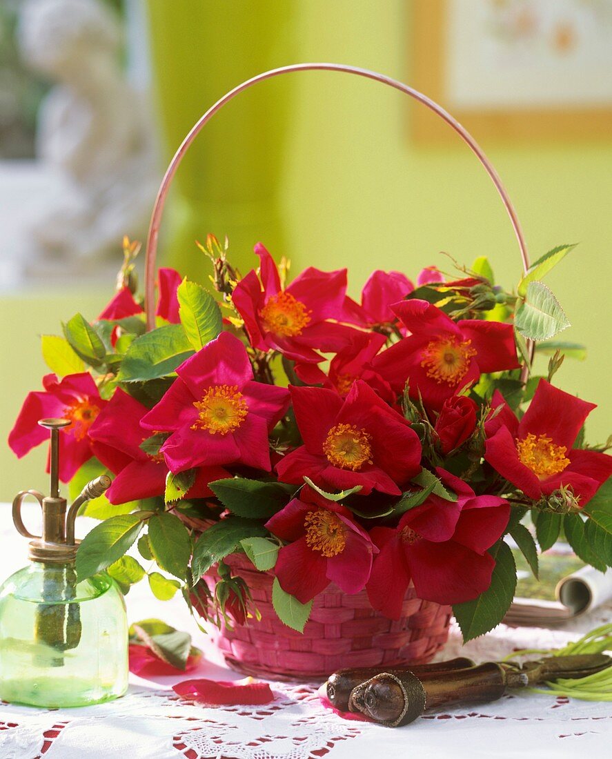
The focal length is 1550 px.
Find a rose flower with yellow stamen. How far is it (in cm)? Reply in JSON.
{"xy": [350, 441], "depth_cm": 82.4}
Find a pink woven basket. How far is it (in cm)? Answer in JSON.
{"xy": [332, 609], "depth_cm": 86.0}
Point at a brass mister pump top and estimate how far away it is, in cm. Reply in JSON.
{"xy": [55, 508], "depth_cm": 84.5}
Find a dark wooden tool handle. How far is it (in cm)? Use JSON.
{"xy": [365, 673], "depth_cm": 83.8}
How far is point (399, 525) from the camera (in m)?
0.807
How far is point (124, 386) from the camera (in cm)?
87.5
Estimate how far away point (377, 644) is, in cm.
88.0
